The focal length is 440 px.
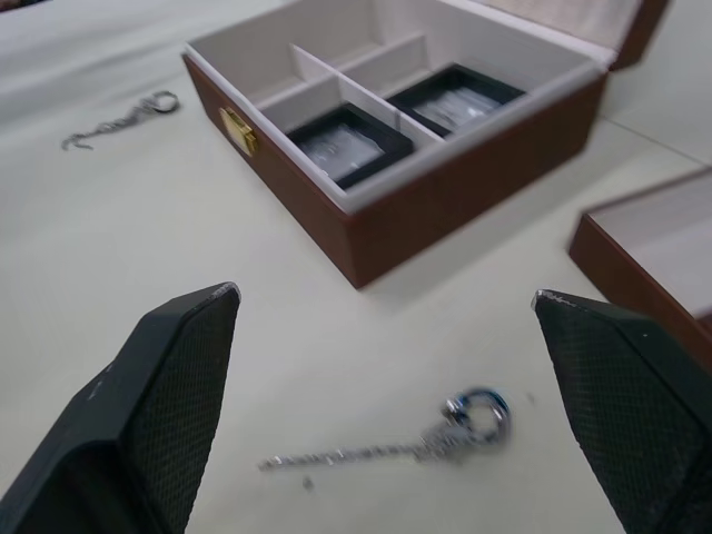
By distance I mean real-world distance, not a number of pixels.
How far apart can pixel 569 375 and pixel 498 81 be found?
245 mm

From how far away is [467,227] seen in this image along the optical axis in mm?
239

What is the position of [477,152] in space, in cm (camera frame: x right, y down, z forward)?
(5.7, -5.2, 20.4)

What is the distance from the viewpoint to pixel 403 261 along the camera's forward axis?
0.225 m

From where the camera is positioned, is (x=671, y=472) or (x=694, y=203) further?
(x=694, y=203)

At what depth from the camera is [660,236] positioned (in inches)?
8.23

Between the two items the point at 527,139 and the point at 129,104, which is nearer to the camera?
the point at 527,139

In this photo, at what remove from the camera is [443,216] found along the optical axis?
0.718 feet

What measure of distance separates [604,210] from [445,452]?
0.129 metres

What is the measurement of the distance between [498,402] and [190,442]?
134 millimetres

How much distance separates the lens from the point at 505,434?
16.7cm

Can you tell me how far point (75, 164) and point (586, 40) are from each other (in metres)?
0.362

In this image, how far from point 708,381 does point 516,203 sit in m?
0.195

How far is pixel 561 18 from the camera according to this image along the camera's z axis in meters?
0.254

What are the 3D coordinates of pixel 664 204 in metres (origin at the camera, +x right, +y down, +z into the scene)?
(0.146, -0.028, 0.203)

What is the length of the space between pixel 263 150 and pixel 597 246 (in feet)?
0.579

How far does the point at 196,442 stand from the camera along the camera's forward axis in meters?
0.075

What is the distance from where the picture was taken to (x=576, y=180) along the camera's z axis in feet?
0.828

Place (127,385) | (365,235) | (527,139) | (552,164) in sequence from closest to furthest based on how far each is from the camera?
(127,385)
(365,235)
(527,139)
(552,164)

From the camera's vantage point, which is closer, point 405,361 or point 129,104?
point 405,361

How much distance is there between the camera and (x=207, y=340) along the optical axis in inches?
3.21

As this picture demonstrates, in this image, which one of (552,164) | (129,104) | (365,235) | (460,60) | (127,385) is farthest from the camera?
(129,104)

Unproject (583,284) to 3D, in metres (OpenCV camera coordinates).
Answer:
(0.110, 0.010, 0.209)
